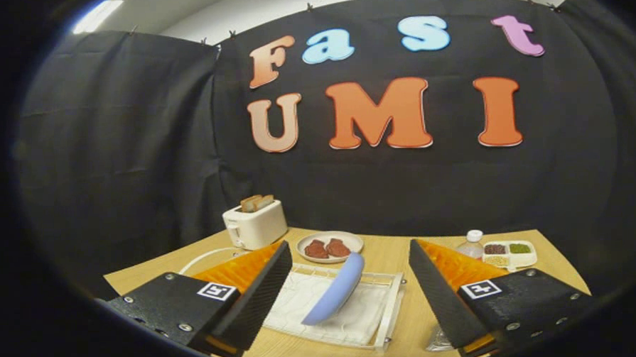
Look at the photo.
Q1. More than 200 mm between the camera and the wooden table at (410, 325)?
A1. yes

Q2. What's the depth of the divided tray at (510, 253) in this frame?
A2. Somewhere near 442 mm.

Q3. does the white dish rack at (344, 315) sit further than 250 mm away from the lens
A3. yes

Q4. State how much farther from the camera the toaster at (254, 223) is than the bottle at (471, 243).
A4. 274 mm.

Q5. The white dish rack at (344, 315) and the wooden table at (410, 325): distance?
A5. About 129 mm, straight-line.

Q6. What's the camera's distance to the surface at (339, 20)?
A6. About 681 mm from the camera.

